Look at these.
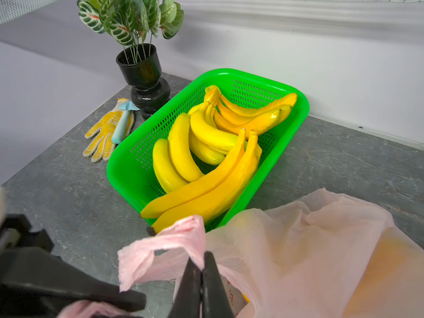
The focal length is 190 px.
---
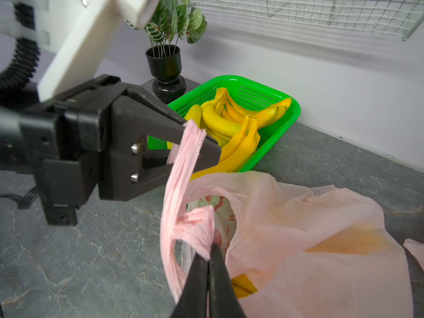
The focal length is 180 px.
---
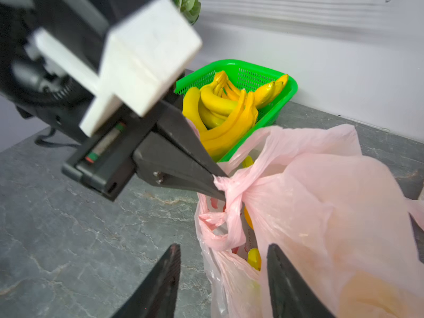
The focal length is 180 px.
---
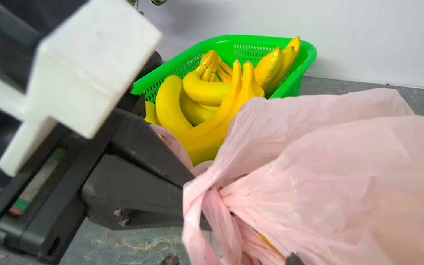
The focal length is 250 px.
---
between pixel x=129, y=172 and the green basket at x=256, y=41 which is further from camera The green basket at x=256, y=41
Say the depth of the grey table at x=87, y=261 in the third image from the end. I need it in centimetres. Around 32.0 cm
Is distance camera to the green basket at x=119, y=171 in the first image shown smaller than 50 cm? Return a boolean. True
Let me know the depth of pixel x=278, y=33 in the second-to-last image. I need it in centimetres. Around 47.1 cm
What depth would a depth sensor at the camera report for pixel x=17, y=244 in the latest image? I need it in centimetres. Around 9.8 cm
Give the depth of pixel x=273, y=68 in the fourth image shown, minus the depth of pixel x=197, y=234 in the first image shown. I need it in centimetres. 28.0 cm
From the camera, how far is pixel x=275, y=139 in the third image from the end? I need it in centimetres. Around 36.6 cm
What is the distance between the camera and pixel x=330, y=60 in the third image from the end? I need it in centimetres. Around 43.4 cm
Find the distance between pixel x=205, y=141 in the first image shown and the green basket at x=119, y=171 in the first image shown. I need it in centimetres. Around 16.9 cm
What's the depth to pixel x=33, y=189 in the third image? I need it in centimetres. Around 41.6 cm
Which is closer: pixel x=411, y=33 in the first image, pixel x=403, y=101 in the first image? Pixel x=411, y=33 in the first image
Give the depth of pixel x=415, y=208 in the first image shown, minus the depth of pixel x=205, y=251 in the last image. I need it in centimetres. 24.3 cm
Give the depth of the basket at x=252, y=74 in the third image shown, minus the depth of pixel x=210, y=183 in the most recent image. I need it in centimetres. 37.8 cm
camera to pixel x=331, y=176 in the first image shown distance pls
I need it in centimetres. Around 39.7 cm
